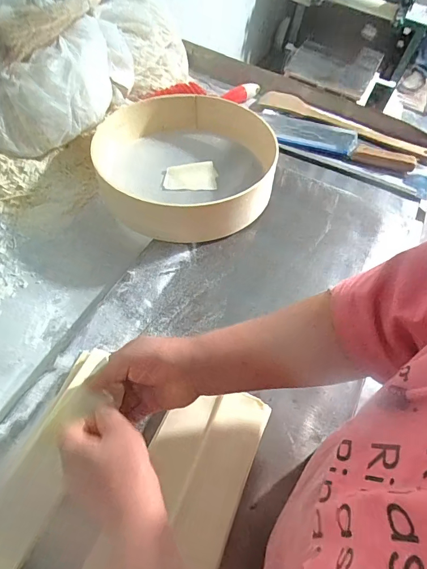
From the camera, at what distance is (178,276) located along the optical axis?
1.855 feet

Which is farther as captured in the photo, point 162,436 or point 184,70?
point 184,70

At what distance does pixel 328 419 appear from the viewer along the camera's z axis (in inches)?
19.04

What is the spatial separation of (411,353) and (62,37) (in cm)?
72.5

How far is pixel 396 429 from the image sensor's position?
21.0 centimetres

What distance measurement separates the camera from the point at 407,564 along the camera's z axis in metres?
0.155

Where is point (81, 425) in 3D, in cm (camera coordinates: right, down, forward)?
(-12.1, 12.9, 34.6)

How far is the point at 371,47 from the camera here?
1991mm

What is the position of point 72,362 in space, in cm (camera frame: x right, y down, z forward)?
(-17.8, 9.9, 47.9)

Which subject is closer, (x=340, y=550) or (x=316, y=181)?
(x=340, y=550)

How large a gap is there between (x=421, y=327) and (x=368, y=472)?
11.9 centimetres

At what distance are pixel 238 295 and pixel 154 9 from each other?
67.0 centimetres

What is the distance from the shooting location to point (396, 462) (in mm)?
198

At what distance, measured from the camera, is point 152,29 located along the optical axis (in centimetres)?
78.1

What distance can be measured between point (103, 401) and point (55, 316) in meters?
0.209

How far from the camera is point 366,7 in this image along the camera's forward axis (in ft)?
5.503

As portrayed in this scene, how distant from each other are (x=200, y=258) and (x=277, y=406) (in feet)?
0.803

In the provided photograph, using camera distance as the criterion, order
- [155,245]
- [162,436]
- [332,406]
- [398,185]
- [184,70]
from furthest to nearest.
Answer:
1. [184,70]
2. [398,185]
3. [155,245]
4. [332,406]
5. [162,436]

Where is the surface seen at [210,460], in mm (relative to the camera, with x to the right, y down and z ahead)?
(-3, 188, 402)

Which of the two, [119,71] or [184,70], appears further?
[184,70]

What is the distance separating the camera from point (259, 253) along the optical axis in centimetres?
60.6

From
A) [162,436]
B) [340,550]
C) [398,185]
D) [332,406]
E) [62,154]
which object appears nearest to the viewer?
[340,550]

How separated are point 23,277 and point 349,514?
526mm
